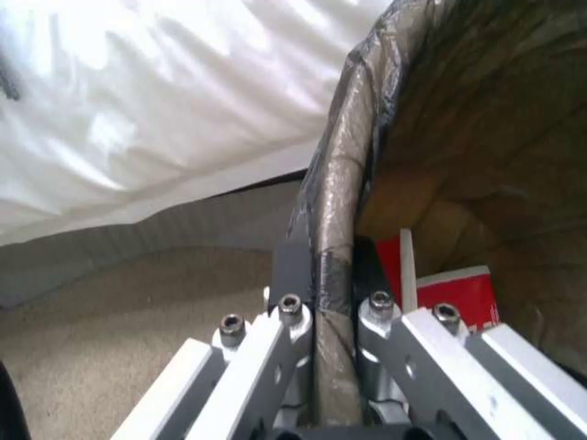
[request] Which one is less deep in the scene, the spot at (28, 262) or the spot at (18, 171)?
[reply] the spot at (18, 171)
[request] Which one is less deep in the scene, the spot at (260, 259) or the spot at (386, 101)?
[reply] the spot at (386, 101)
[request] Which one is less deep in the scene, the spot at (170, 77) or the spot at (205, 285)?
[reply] the spot at (170, 77)
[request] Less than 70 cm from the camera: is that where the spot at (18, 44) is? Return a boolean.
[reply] true
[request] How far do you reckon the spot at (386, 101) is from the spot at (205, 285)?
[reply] about 65.8 cm
